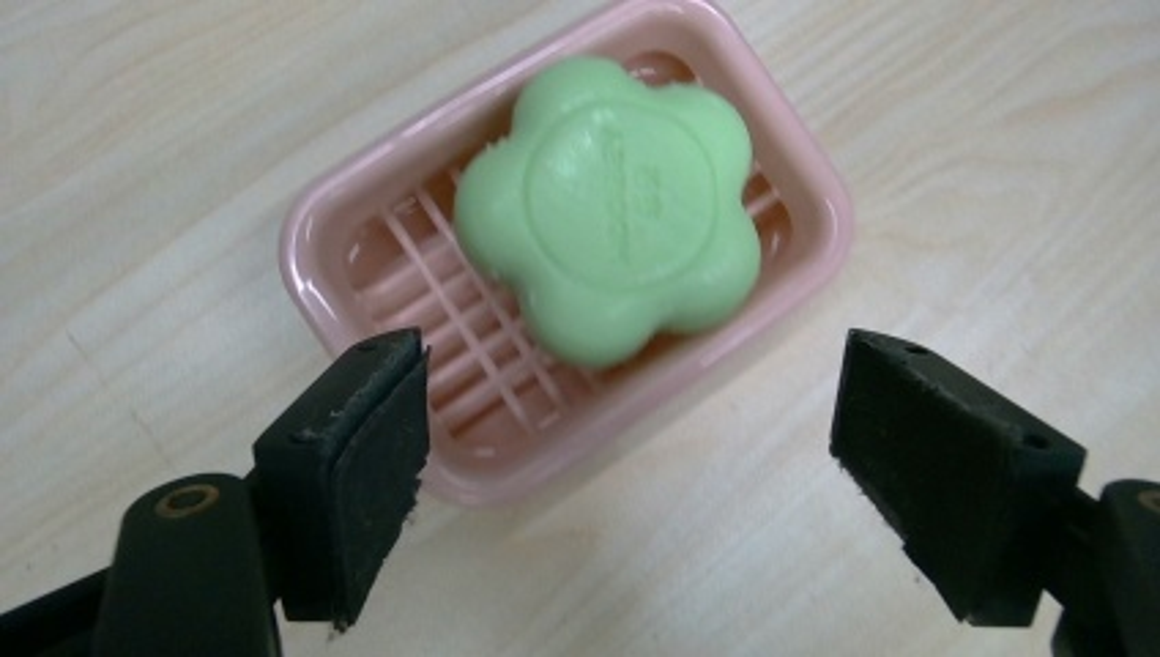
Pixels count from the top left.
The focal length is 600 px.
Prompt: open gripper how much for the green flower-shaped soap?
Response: About 60 mm, judging by the image.

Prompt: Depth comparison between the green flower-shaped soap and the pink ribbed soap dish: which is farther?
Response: The pink ribbed soap dish is deeper.

